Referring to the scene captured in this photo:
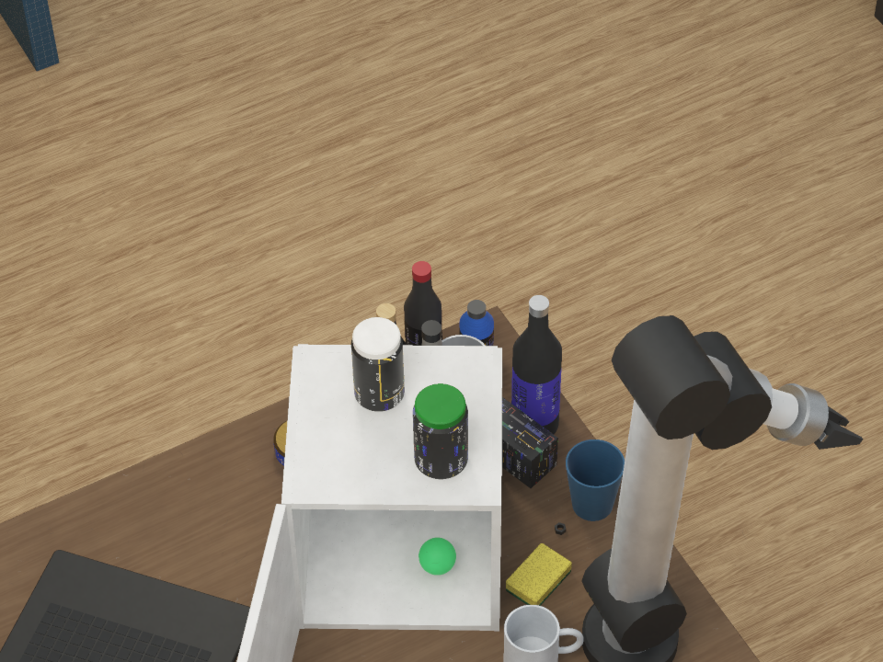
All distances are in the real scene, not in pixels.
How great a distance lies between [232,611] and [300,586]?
14.8 cm

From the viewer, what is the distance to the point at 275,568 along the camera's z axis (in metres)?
3.265

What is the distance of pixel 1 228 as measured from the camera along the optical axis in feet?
16.376

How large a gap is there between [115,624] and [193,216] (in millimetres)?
1617

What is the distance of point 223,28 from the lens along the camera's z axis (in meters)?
5.361

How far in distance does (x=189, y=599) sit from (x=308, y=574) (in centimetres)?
18.2

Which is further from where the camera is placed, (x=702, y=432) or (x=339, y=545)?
(x=339, y=545)

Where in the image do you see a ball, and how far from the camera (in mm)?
(437, 556), 3547 mm

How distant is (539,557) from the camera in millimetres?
3590

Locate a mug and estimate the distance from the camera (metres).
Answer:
(535, 635), 3.525 metres

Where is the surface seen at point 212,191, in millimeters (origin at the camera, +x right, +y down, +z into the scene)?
(-487, -297, 5050)

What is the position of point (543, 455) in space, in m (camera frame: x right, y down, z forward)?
(0.157, 0.193, 3.665)

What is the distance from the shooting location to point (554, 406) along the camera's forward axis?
12.158ft

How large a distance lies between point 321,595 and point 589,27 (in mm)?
2148

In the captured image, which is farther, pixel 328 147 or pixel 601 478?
pixel 328 147

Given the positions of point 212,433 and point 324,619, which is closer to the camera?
point 324,619

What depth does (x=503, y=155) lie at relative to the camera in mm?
5105

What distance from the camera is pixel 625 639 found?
3.382 meters

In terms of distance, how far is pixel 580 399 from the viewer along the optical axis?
15.396 feet
